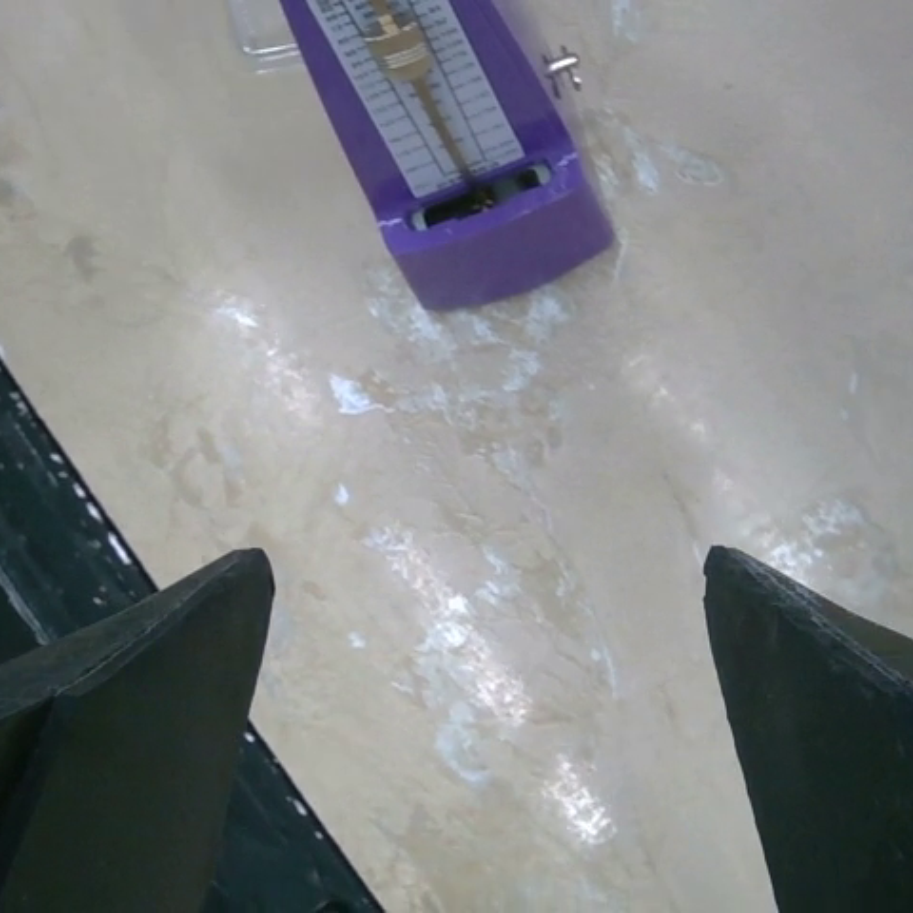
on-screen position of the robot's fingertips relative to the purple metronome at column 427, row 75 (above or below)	below
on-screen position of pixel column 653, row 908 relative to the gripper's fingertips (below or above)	below
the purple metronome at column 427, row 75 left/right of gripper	left
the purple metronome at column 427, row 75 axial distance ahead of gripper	16.8 centimetres
